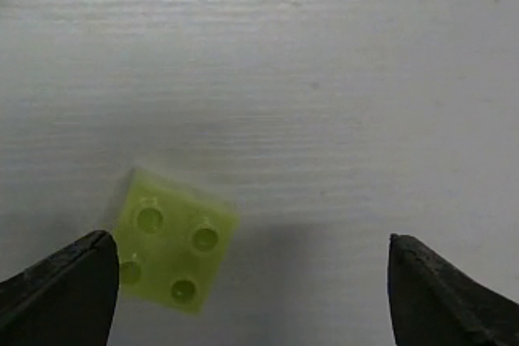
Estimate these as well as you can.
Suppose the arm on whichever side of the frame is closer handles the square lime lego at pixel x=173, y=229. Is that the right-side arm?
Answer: No
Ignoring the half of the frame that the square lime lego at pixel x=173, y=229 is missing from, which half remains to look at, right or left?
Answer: Left
